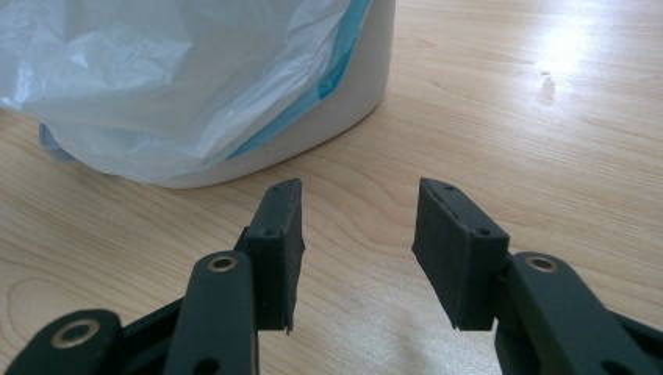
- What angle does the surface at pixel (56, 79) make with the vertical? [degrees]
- approximately 41°
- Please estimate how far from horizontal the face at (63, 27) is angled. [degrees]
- approximately 67°
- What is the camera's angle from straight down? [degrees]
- approximately 40°
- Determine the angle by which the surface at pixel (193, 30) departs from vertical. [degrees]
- approximately 15°
